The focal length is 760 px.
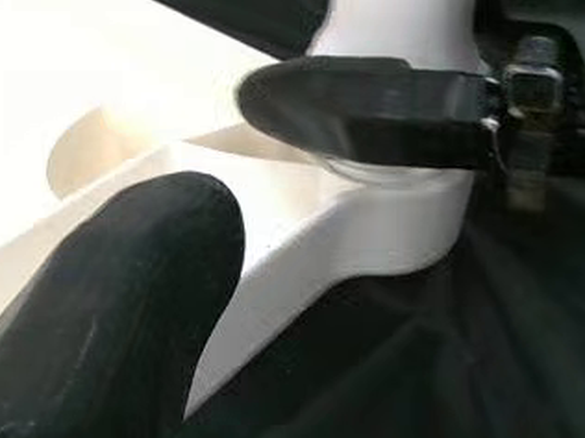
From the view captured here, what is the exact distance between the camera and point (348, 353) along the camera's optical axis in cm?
21.0

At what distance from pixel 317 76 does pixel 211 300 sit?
0.098 m

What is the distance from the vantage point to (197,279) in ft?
0.278

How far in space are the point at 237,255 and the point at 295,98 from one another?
0.283ft

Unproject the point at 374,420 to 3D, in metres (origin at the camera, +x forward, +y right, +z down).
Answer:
(0.192, 0.021, 0.050)

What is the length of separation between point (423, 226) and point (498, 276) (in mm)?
33

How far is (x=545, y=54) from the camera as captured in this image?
155 mm

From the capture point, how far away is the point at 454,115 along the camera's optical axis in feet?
0.527

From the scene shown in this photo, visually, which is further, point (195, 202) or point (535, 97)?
point (535, 97)

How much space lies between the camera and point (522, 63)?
15.4cm

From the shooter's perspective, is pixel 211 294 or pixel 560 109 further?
pixel 560 109

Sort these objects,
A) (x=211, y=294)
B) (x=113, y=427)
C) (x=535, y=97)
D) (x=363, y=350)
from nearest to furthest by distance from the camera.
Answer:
(x=113, y=427)
(x=211, y=294)
(x=535, y=97)
(x=363, y=350)

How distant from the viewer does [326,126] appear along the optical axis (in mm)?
177

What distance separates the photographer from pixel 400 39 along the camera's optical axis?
18.1 centimetres

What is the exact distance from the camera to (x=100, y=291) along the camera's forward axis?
0.070 meters

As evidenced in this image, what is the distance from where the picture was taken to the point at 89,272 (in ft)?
0.238

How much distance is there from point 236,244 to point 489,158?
0.088m

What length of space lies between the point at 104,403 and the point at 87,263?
0.65 inches

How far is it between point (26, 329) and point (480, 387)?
0.509ft

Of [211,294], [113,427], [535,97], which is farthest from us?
[535,97]

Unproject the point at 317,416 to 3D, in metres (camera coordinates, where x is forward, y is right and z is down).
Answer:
(0.195, 0.007, 0.050)

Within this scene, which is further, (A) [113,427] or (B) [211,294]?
(B) [211,294]

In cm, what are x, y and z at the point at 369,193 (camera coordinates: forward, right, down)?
(20.6, 2.1, -0.7)
